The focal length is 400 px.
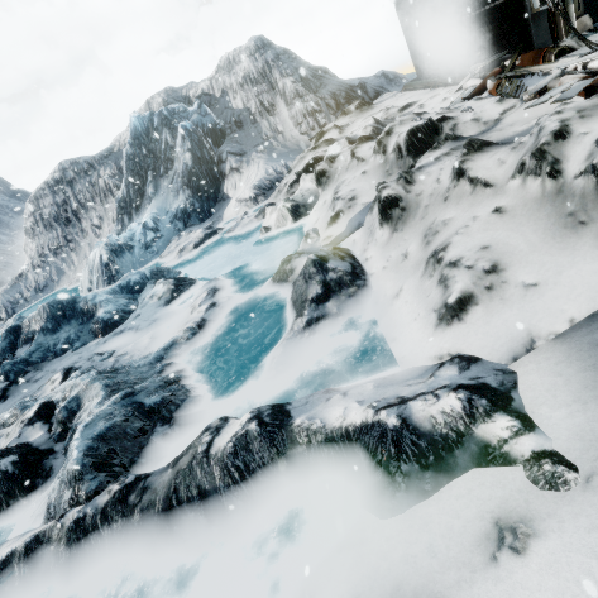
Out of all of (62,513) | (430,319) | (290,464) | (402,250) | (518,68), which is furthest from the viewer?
(518,68)

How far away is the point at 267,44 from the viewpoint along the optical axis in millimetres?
19608

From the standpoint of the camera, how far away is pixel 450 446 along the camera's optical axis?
9.63ft

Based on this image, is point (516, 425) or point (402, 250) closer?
point (516, 425)

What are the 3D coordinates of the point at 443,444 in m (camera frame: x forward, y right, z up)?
(2.97, 1.10, -1.10)

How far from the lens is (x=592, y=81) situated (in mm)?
5196

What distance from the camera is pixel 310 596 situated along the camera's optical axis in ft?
9.40

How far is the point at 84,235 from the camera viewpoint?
22839mm

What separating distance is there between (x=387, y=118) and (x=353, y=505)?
1181 cm

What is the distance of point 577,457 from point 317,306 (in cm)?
390

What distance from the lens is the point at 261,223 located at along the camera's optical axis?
42.1ft

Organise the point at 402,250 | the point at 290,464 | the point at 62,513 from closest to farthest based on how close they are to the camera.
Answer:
the point at 290,464 < the point at 62,513 < the point at 402,250

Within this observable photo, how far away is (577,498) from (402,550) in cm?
117

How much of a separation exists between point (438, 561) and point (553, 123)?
443 cm

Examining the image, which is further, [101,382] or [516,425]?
[101,382]

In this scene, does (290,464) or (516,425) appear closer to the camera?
(516,425)

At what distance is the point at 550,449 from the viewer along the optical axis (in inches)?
98.6

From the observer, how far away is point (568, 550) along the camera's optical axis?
2030 mm

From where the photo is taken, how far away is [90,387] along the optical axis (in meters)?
6.71

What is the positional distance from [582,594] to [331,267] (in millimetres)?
4857

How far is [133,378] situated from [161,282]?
14.6 feet

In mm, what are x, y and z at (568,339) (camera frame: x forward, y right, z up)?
(3120, 2211, -330)

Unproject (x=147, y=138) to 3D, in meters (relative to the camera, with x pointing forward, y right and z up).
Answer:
(20.45, -7.24, 7.79)
